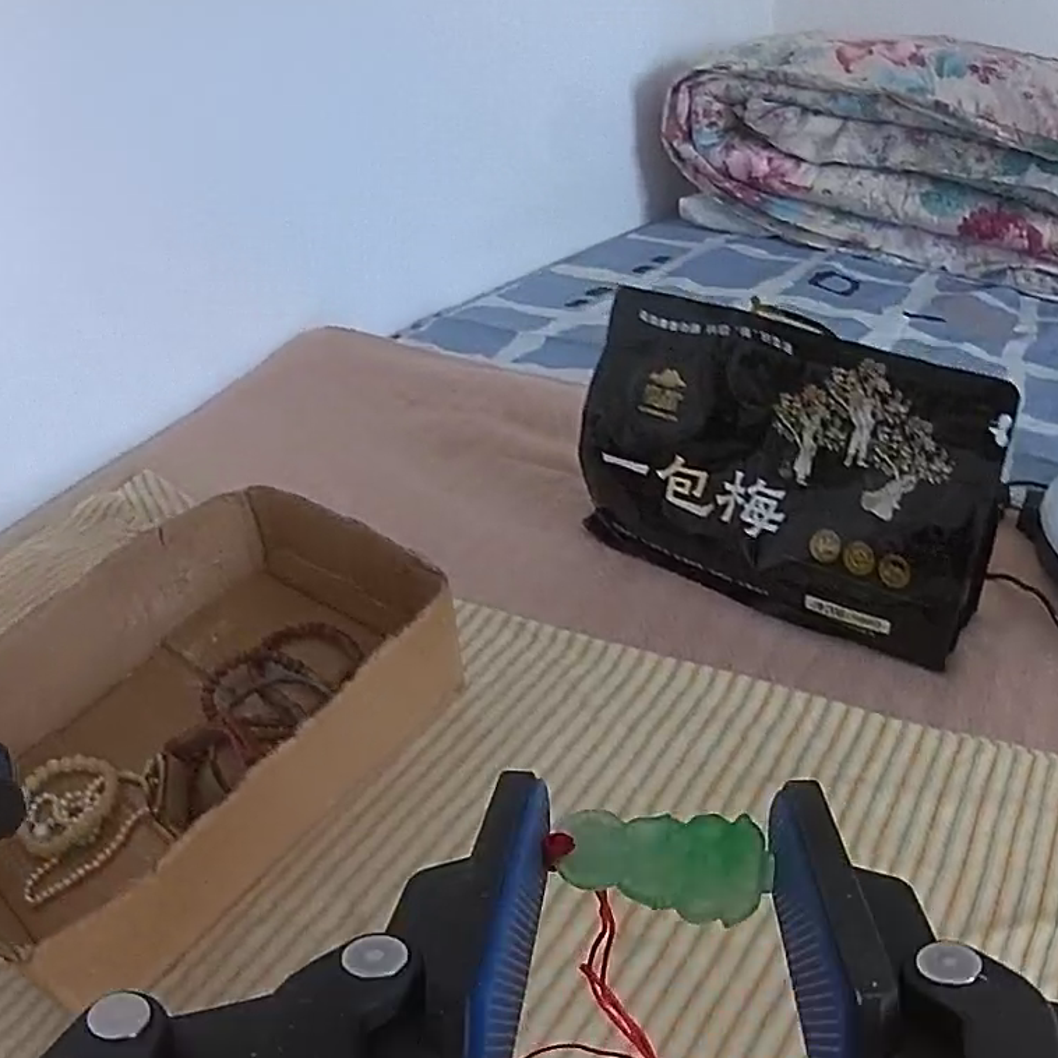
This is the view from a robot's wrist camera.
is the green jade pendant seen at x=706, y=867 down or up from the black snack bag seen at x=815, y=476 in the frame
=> down
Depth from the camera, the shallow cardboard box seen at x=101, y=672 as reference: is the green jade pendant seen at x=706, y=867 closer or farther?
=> closer
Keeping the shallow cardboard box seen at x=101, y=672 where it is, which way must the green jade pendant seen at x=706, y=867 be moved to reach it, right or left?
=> left
